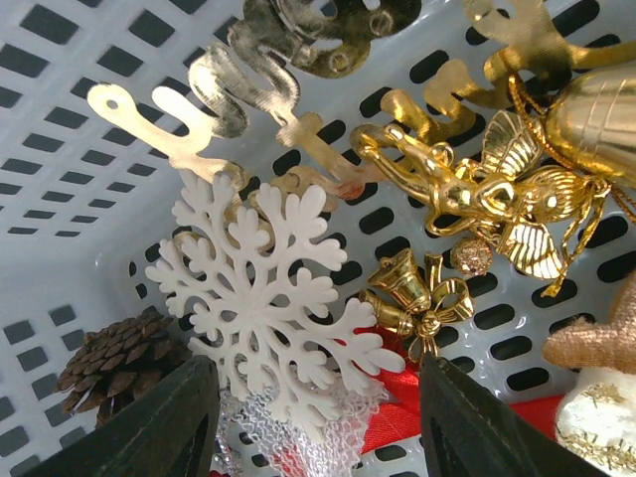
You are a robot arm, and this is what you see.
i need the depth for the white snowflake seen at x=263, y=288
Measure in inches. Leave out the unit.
4.2
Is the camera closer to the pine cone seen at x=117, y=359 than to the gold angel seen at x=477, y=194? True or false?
False.
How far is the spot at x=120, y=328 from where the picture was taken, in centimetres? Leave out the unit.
12.8
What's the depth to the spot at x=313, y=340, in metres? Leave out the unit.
0.108
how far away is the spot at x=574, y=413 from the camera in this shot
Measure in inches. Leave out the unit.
3.3
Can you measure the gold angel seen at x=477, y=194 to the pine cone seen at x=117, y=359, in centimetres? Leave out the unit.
11.2
